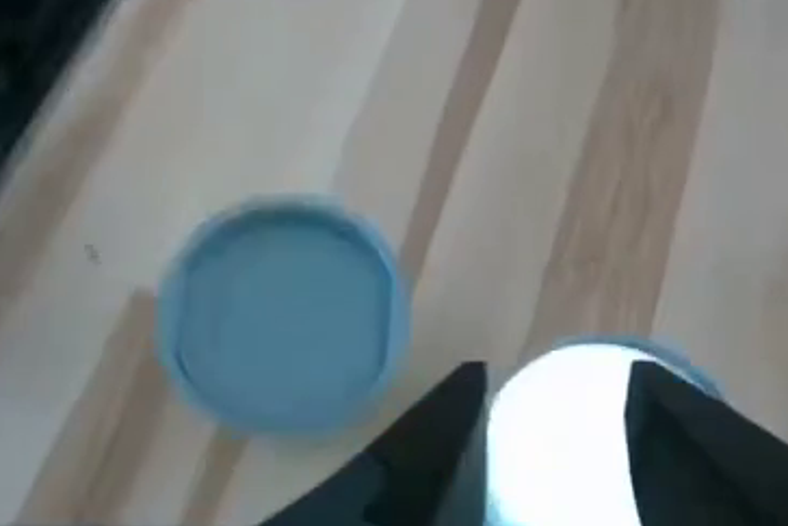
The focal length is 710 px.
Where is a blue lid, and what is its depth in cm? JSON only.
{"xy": [282, 314], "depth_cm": 18.9}
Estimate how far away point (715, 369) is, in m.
0.270
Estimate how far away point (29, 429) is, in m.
0.210
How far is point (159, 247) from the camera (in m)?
0.234
